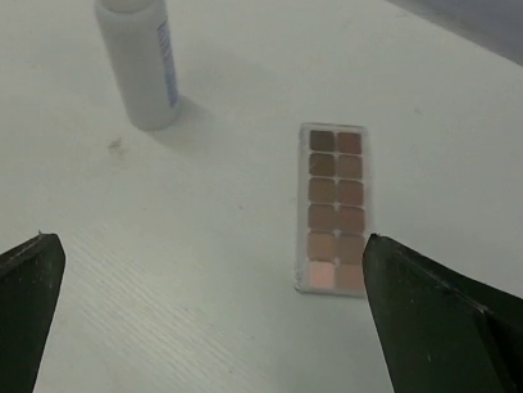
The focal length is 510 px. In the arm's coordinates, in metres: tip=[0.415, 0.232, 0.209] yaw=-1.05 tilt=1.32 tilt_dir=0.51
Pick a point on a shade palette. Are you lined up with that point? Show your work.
Shade palette: at (332, 206)
Where the gripper would land if it went straight down: (213, 347)
Offset right in the image ≈ 0.088 m
Offset up in the image ≈ 0.098 m
Image right, in the arm's axes = (cos(yaw), sin(yaw)) = (cos(-1.05), sin(-1.05)) = (0.498, -0.867)
Image up, in the arm's axes = (-sin(yaw), cos(yaw)) = (0.867, 0.498)
Move = offset right × image right + offset up × image up = 0.088 × (0.498, -0.867) + 0.098 × (0.867, 0.498) = (0.129, -0.027) m
Target = tip + move = (0.415, 0.232) + (0.129, -0.027) = (0.544, 0.205) m
Distance to move = √(0.129² + (-0.027)²) = 0.132 m
Lined up (within 0.02 m)? 0.132 ≥ 0.02, so no
